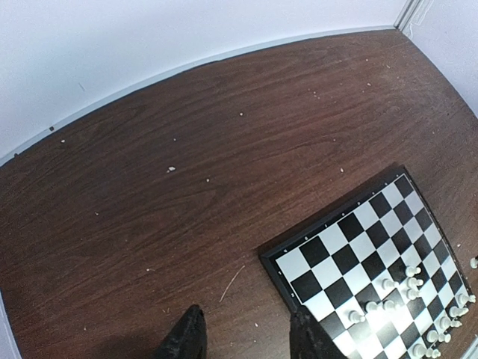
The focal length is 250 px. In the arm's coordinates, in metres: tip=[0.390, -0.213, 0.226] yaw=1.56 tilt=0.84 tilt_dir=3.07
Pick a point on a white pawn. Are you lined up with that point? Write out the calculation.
White pawn: pixel (355, 317)
Spot straight below the gripper: (235, 299)
Error right in the picture ≈ 0.152 m
Error up in the picture ≈ -0.031 m
Picture right, in the arm's axes = (cos(yaw), sin(yaw)) = (cos(1.56), sin(1.56)) = (0.011, 1.000)
Picture up, in the arm's axes = (-sin(yaw), cos(yaw)) = (-1.000, 0.011)
Move = error right × picture right + error up × picture up = 0.152 × (0.011, 1.000) + (-0.031) × (-1.000, 0.011) = (0.033, 0.152) m
Target = tip + move = (0.390, -0.213) + (0.033, 0.152) = (0.423, -0.061) m
Distance to move = √(0.033² + 0.152²) = 0.156 m
Lined up (within 0.02 m)? 0.156 ≥ 0.02, so no
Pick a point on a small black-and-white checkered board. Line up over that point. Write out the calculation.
Small black-and-white checkered board: pixel (331, 268)
Spot straight below the gripper: (235, 299)
Error right in the picture ≈ 0.119 m
Error up in the picture ≈ 0.035 m
Picture right, in the arm's axes = (cos(yaw), sin(yaw)) = (cos(1.56), sin(1.56)) = (0.011, 1.000)
Picture up, in the arm's axes = (-sin(yaw), cos(yaw)) = (-1.000, 0.011)
Move = error right × picture right + error up × picture up = 0.119 × (0.011, 1.000) + 0.035 × (-1.000, 0.011) = (-0.034, 0.119) m
Target = tip + move = (0.390, -0.213) + (-0.034, 0.119) = (0.356, -0.094) m
Distance to move = √((-0.034)² + 0.119²) = 0.124 m
Lined up already (within 0.02 m)? 0.124 ≥ 0.02, so no
